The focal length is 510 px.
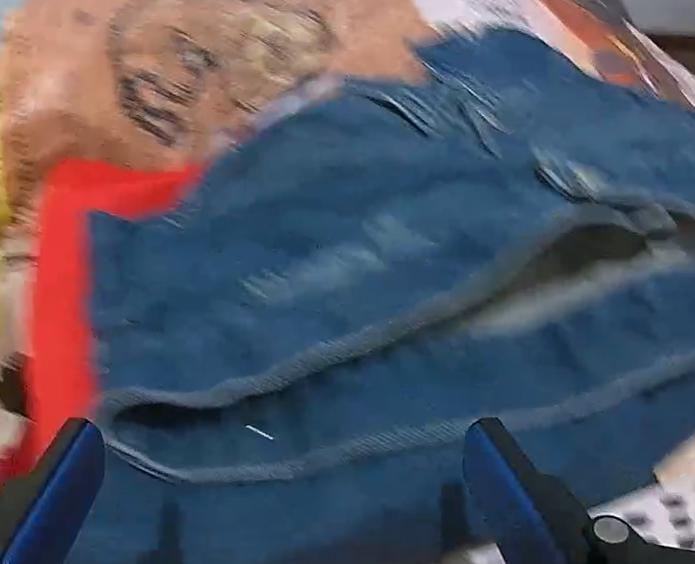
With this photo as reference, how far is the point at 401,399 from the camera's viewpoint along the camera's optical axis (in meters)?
0.19

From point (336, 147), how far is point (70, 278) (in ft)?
0.55

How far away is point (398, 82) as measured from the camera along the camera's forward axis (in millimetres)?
310

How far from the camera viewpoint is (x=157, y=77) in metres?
0.39

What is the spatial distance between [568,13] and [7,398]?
2.173 ft

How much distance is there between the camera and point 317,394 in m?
0.18

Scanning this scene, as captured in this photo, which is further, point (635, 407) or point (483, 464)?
point (635, 407)

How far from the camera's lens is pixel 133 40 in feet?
1.25

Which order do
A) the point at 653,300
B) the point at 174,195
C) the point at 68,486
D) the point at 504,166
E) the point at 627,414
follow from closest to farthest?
1. the point at 68,486
2. the point at 627,414
3. the point at 653,300
4. the point at 504,166
5. the point at 174,195

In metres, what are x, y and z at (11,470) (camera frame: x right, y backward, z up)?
(-0.193, -0.234, -0.111)

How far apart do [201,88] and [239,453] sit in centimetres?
34.9

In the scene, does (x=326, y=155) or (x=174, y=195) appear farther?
(x=174, y=195)

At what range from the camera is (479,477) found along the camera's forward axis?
10.5 cm

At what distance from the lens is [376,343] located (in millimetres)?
185

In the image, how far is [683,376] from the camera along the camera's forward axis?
0.20m

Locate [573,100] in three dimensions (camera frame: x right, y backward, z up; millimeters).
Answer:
(158, -310, 123)

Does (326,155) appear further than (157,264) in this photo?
Yes

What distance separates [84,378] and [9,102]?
26.7cm

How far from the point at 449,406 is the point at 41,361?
0.657 ft

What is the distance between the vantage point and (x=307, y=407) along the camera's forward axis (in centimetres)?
18.2

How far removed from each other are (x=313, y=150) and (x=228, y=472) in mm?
176

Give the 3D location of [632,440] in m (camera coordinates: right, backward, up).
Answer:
(0.119, -0.179, -0.063)

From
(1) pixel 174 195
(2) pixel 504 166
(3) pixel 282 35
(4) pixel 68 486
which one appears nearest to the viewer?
(4) pixel 68 486
